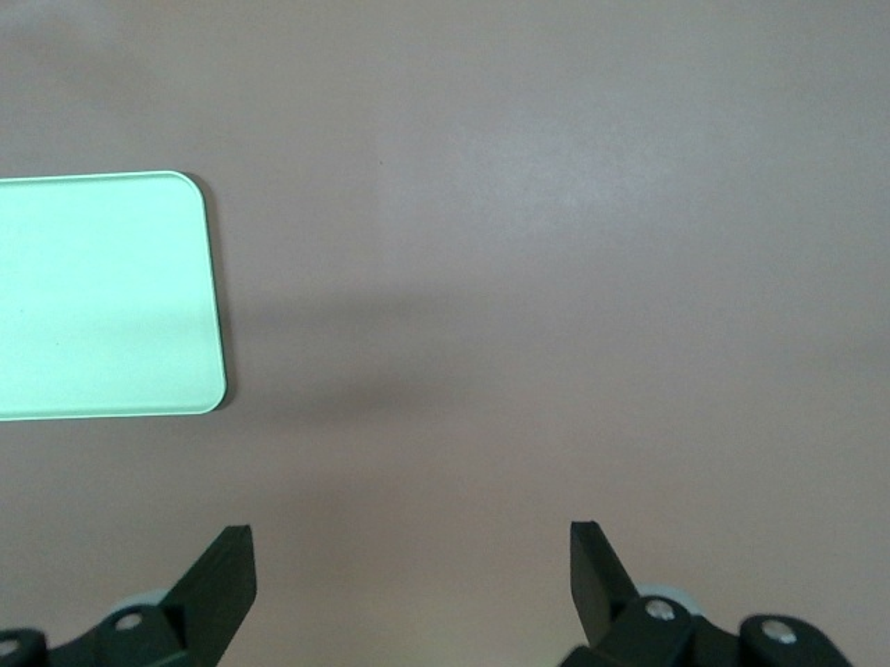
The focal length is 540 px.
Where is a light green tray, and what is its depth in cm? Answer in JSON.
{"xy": [109, 323], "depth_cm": 59.4}
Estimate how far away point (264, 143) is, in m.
0.560
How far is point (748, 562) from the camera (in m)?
0.628
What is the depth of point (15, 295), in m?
0.589
